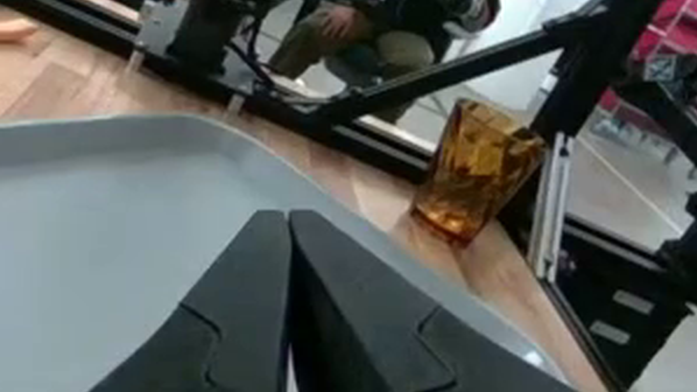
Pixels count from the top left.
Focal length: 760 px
Operator: Report the depth value at the point at (68, 155). Report lengths in inches.
Robot: 19.3 in.
Operator: Kindly provide the distance between the point at (392, 302) and the point at (555, 239). Report lengths in inches.
Robot: 28.6 in.
Operator: Taking the point at (280, 302) as the reference, how far behind it is the point at (555, 239) in depth? Report lengths in inches.
Robot: 27.7 in.
Operator: Estimate the distance from the camera to the point at (656, 85). Report lengths in inches.
Robot: 34.4 in.
Operator: What's the spatial distance between the point at (68, 155) and the point at (236, 101)? Report lengths in inches.
Robot: 10.7 in.
Operator: Does the point at (236, 101) or the point at (392, 302) sit farther from the camera?
Robot: The point at (236, 101).
Operator: What's the camera's distance to the point at (537, 157)? Report lengths in inches.
Robot: 28.1 in.
